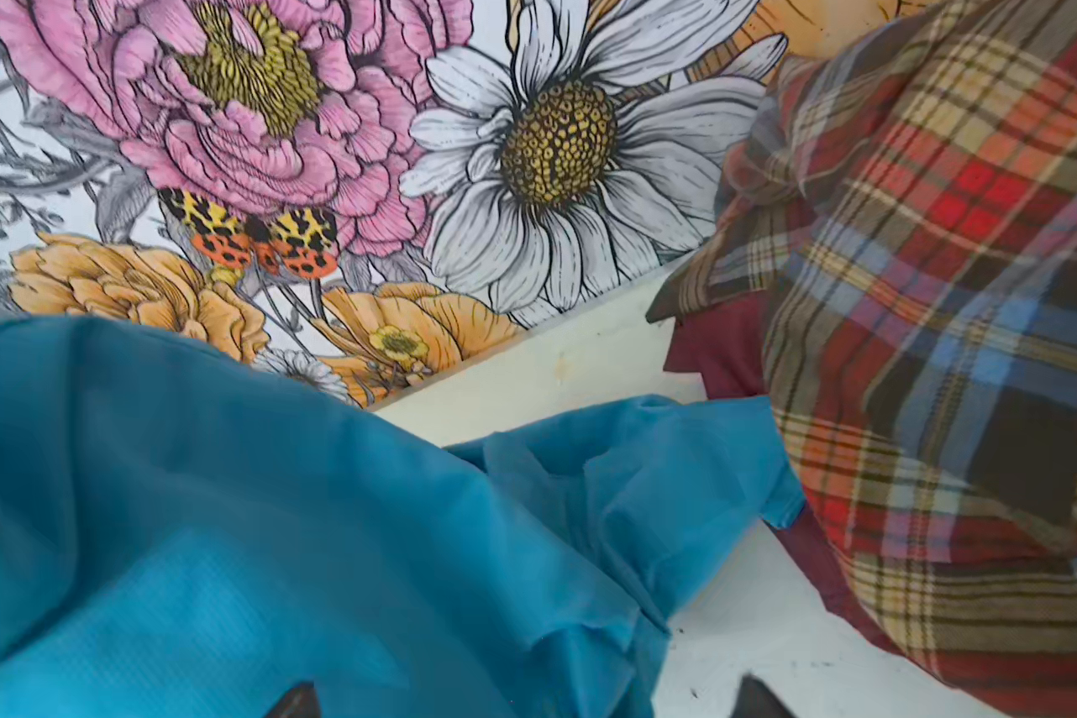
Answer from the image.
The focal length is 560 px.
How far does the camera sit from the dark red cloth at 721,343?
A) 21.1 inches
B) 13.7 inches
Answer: B
